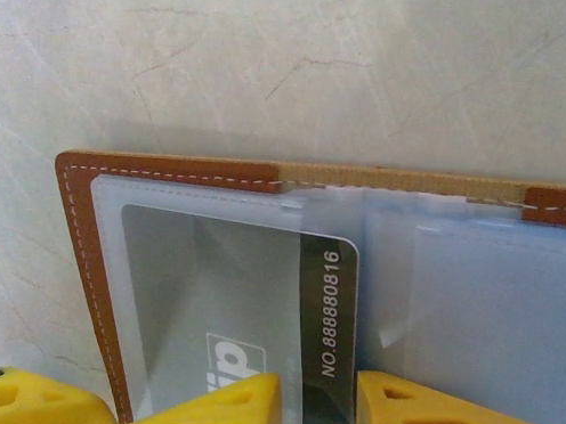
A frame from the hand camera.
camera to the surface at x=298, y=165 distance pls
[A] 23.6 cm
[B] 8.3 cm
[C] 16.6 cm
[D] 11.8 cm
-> B
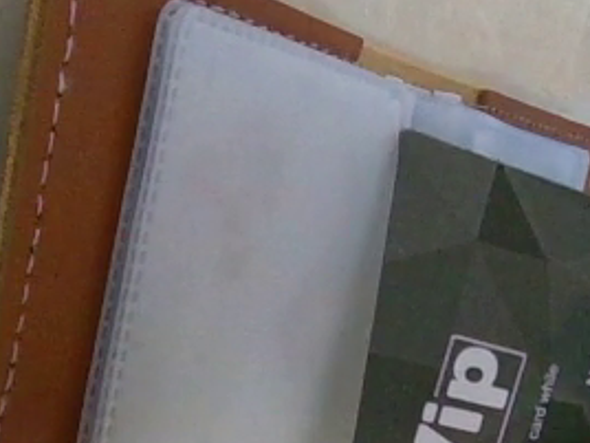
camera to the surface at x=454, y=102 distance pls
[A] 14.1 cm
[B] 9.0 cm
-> A
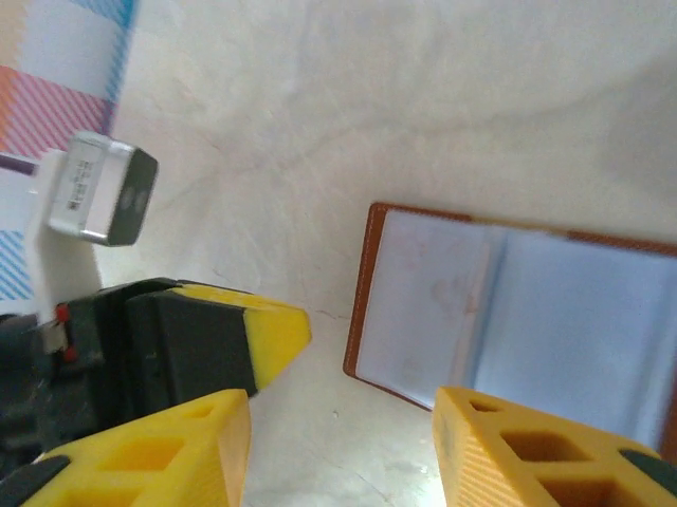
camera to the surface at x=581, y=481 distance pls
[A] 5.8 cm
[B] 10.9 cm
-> A
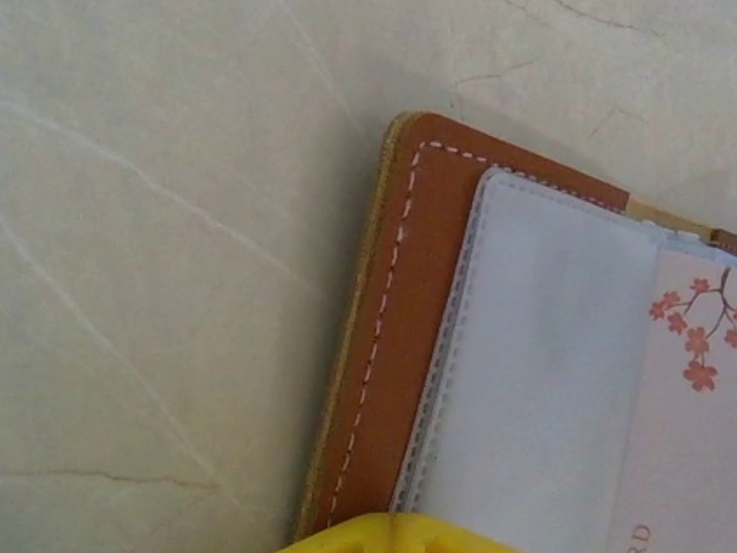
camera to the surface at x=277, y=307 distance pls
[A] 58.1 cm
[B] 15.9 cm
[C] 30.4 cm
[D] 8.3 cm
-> D
